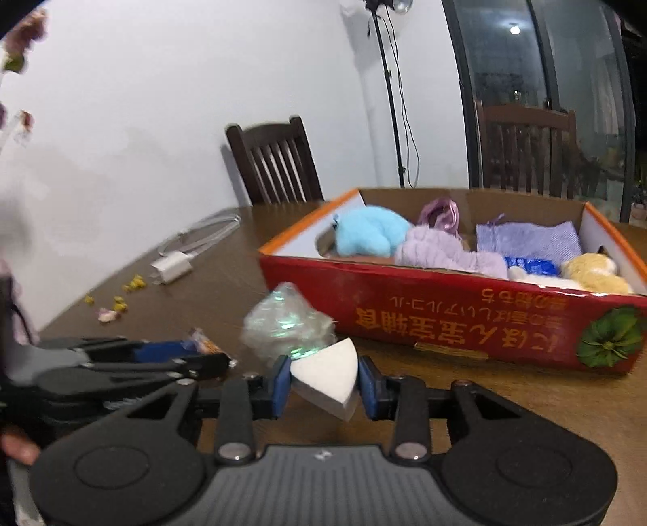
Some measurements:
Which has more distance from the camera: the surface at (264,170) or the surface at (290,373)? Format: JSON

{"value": "surface at (264,170)"}

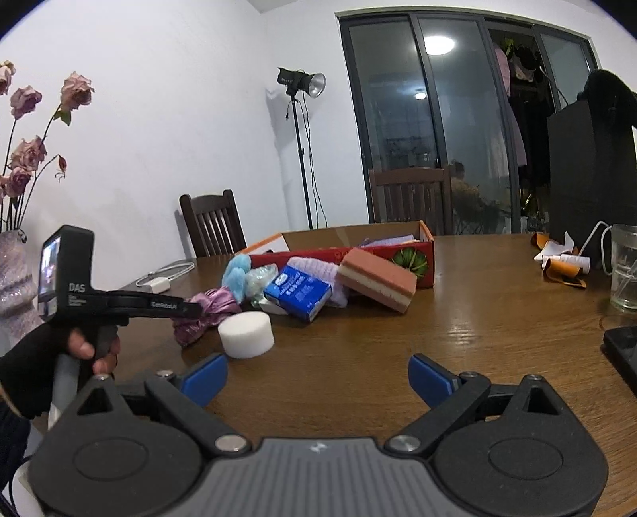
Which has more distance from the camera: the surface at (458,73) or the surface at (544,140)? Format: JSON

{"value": "surface at (544,140)"}

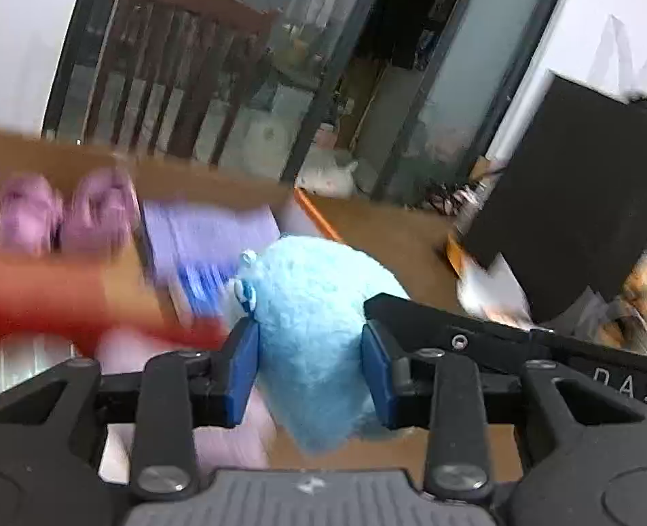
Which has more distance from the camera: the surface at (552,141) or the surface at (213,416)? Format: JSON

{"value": "surface at (552,141)"}

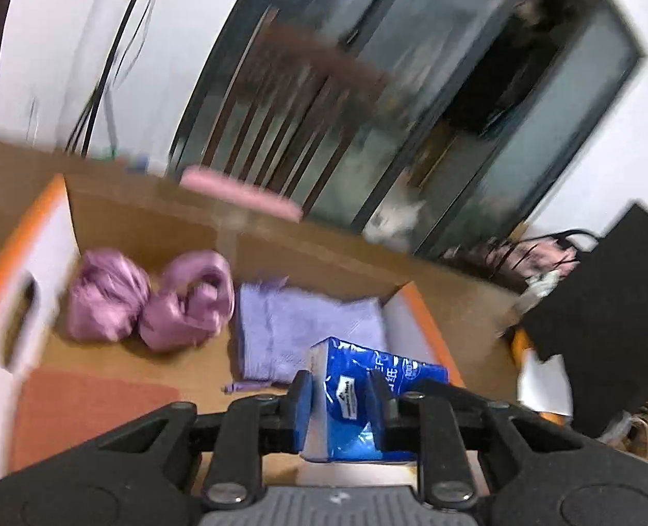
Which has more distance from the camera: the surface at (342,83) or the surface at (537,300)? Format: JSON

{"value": "surface at (342,83)"}

